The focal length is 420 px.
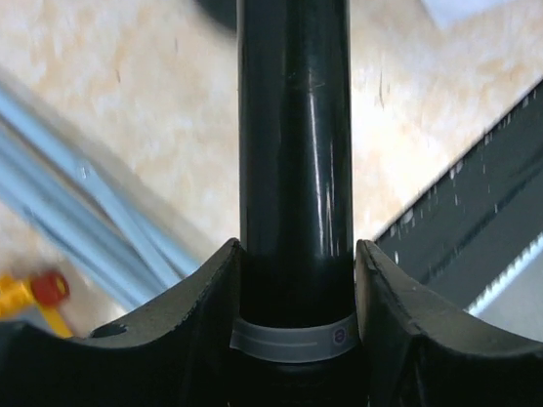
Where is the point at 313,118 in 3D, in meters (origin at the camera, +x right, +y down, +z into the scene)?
(0.010, -0.020, 0.097)

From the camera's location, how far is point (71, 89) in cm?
31.9

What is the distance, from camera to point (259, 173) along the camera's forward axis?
10.1 centimetres

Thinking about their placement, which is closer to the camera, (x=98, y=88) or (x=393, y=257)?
(x=98, y=88)

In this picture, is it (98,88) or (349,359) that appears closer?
(349,359)

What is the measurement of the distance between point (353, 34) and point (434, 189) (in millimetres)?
156

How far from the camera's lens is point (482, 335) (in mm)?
66

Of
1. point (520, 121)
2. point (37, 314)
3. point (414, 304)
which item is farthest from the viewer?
point (520, 121)

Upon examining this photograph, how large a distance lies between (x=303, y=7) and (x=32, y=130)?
26.4cm

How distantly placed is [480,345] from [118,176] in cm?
31.5

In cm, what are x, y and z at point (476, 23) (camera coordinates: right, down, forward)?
(18.3, -16.1, 36.1)

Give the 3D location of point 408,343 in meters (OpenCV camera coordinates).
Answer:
(0.024, 0.025, 0.074)

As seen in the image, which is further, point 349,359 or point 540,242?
point 540,242

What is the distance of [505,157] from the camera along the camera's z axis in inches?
15.06

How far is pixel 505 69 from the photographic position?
0.372 meters

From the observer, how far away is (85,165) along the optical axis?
0.304 metres

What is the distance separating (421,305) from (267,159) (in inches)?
1.85

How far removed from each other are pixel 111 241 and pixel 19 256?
0.086 meters

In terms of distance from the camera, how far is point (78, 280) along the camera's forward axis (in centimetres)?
34.0

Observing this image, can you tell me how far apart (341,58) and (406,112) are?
0.285 metres

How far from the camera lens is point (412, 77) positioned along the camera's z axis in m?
0.359

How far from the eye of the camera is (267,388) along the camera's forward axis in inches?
4.09

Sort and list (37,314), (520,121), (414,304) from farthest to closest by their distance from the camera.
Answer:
(520,121)
(37,314)
(414,304)
